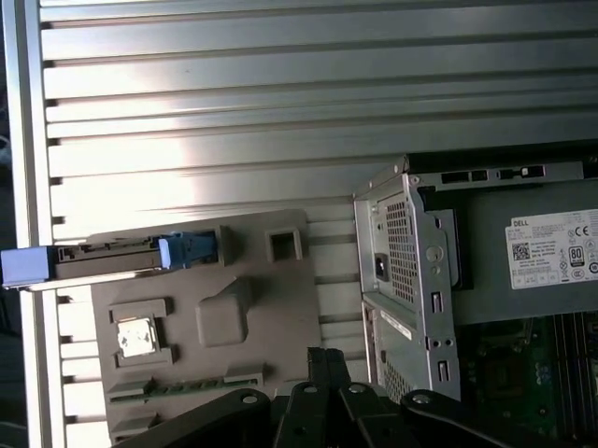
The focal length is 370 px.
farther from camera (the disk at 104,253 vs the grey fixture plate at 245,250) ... the grey fixture plate
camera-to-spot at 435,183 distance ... 21.0 cm
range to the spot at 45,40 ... 37.3 cm
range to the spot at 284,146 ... 37.8 cm
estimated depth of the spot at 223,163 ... 37.6 cm
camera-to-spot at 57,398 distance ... 36.6 cm
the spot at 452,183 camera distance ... 21.1 cm
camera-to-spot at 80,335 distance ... 37.2 cm
